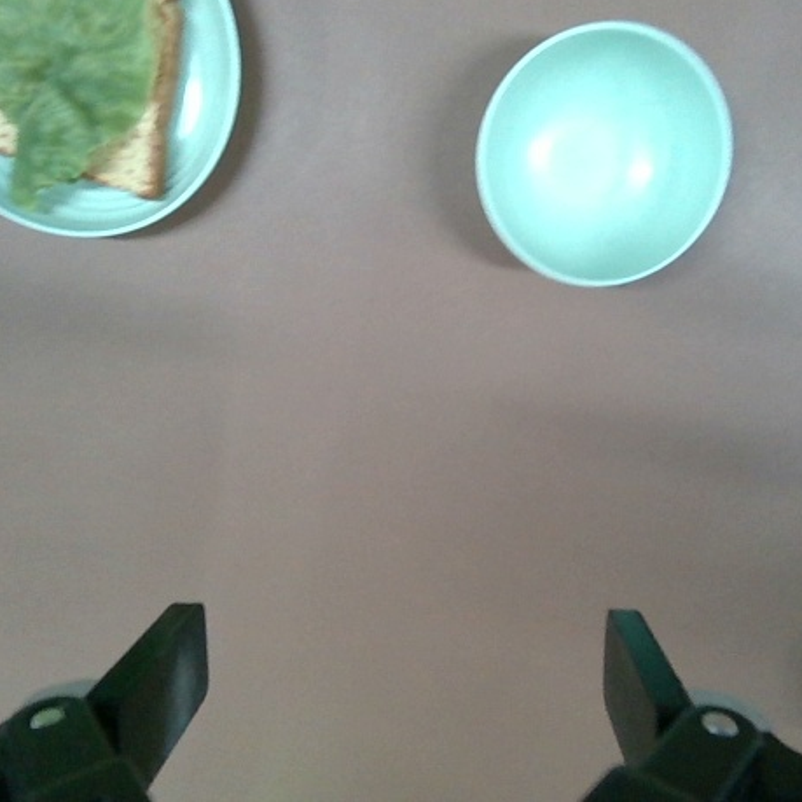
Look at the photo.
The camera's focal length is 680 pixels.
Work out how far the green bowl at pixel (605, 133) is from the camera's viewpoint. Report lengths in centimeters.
40.1 cm
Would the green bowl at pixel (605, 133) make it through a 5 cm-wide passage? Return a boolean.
false
